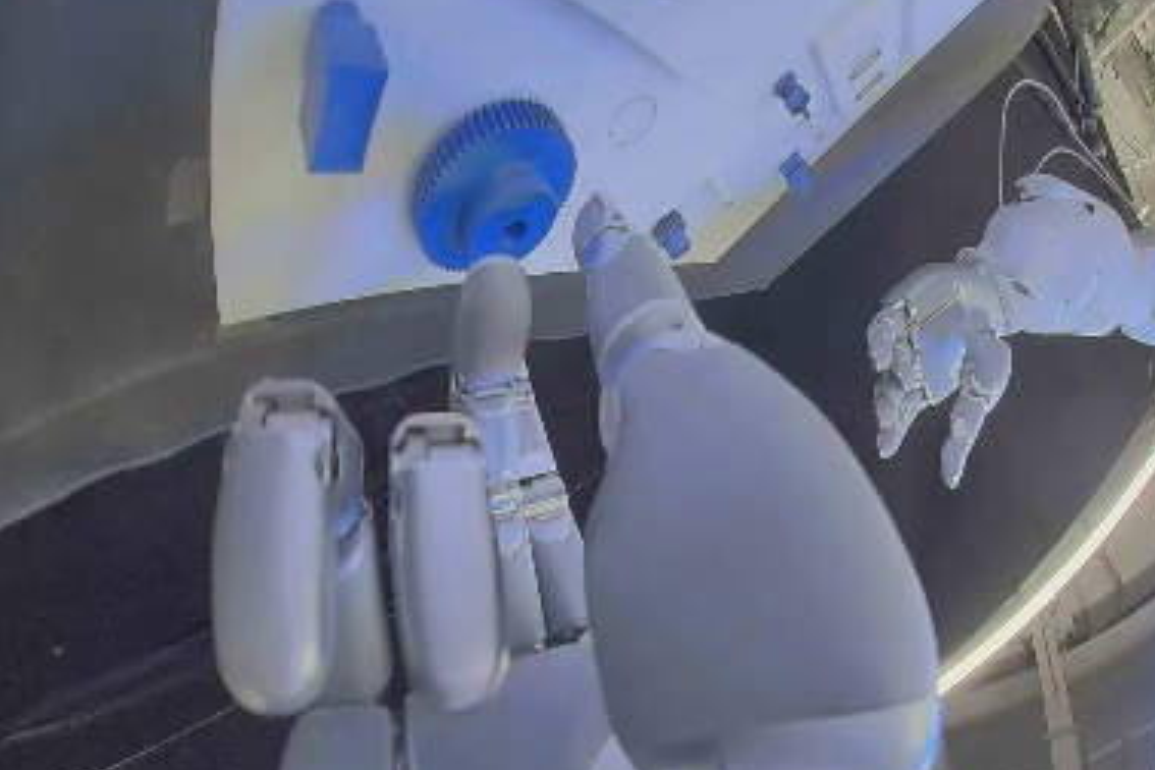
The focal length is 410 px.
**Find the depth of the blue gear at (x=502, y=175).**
117 mm.

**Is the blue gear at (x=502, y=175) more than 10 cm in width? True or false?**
False.

